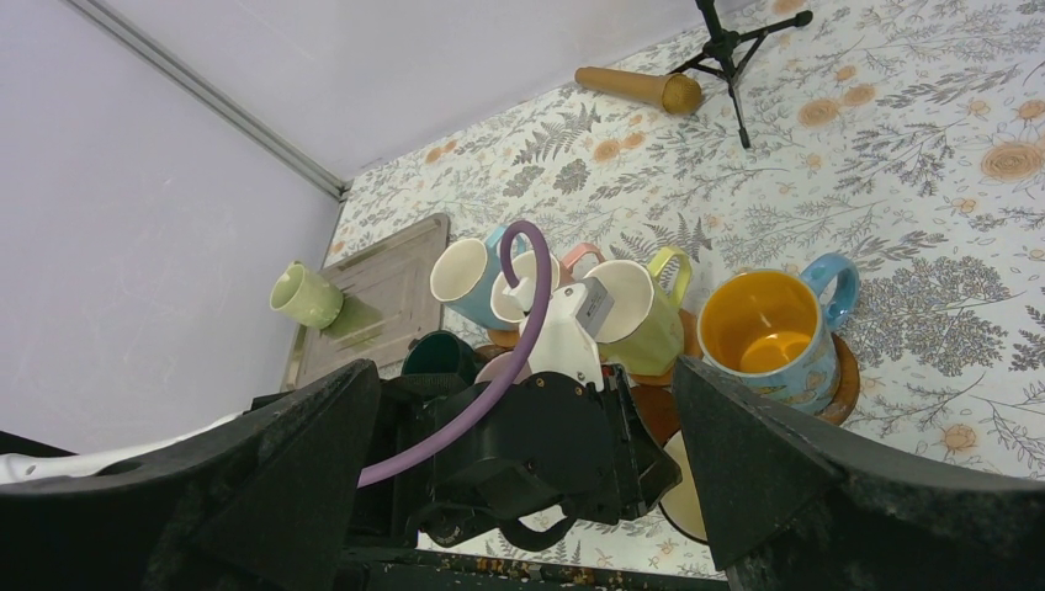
Before the grasp: does the light green mug @ (306, 298) fit within a 0.06 m grip aperture?
A) Yes
B) No
B) No
Looking at this photo, what's the depth of the blue cup @ (466, 270)?
A) 1.24 m
B) 0.15 m
C) 0.61 m
D) 0.30 m
C) 0.61 m
Looking at this picture, how long is the light green mug @ (306, 298)?
A) 0.03 m
B) 0.12 m
C) 0.23 m
D) 0.06 m
B) 0.12 m
Straight-line distance, the metal tray @ (393, 310) to the blue cup @ (466, 270)?
A) 0.86 m
B) 0.27 m
C) 0.48 m
D) 1.52 m
B) 0.27 m
